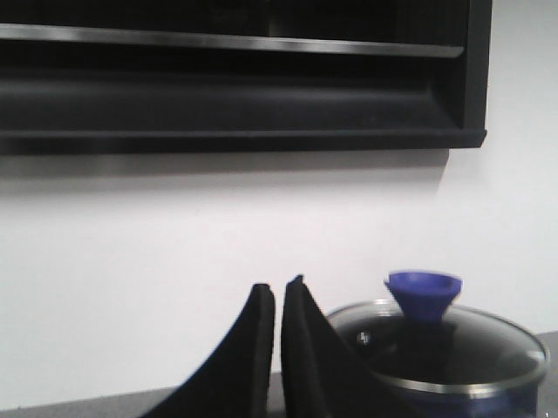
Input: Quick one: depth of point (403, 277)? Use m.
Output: Around 0.355 m.
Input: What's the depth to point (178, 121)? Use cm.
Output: I'd estimate 49.8 cm.
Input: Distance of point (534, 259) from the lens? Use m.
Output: It's about 0.679 m away.
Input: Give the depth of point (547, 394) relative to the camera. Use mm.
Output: I'd estimate 503 mm.
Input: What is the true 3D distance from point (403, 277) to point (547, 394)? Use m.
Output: About 0.305 m.
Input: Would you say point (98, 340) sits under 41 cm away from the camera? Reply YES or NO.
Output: NO
